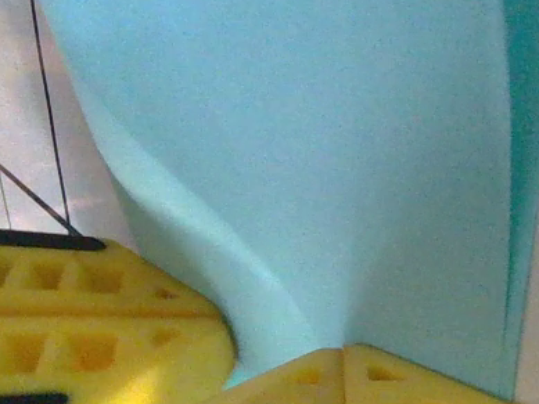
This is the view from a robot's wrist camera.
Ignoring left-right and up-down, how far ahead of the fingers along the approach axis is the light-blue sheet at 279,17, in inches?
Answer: 0.4 in
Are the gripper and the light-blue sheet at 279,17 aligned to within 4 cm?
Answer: no
